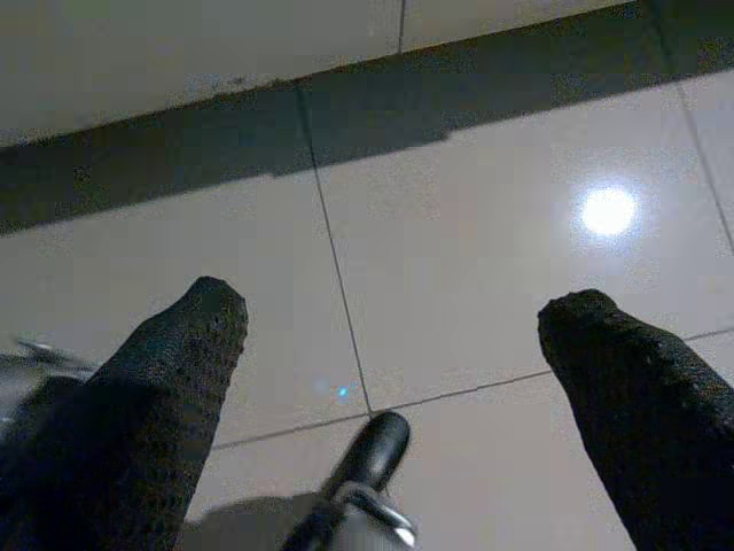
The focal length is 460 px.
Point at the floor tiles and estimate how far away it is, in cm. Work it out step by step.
Pixel: (606, 211)
Opposite edges: (345, 287), (714, 200)
Size in pixels = sqrt((714 - 345)^2 + (287 - 200)^2) = 379 px
True size ≈ 56.7 cm
Distance = focal length * true size / size in pixels = 460 * 56.7 / 379 = 68.8 cm
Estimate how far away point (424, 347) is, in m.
0.646
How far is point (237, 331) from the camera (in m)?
0.097
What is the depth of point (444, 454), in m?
0.620
